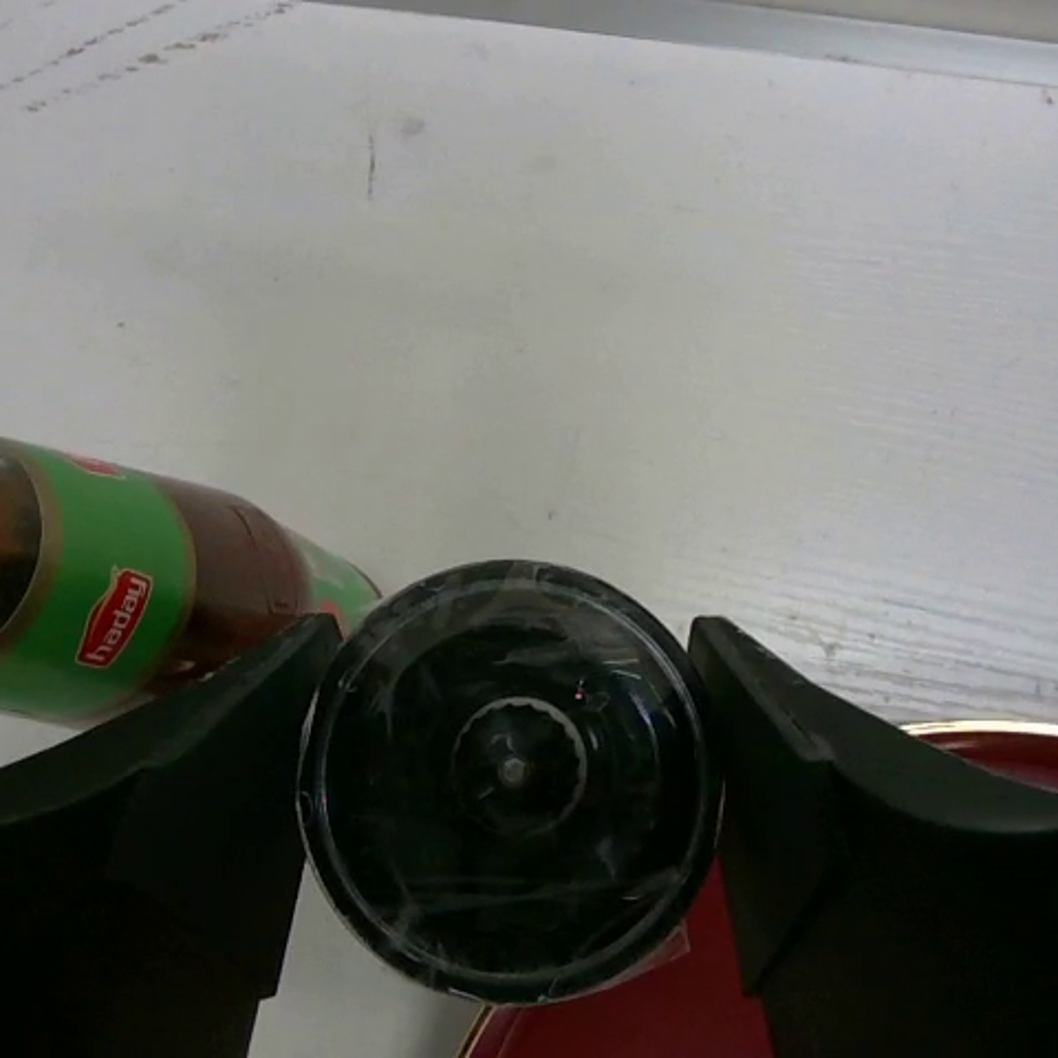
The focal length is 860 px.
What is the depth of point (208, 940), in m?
0.093
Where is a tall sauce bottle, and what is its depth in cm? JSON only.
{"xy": [40, 583], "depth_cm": 11.0}
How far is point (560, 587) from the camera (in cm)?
13.1
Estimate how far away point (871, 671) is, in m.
0.252
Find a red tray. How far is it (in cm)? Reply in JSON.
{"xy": [686, 1008], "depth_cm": 23.5}
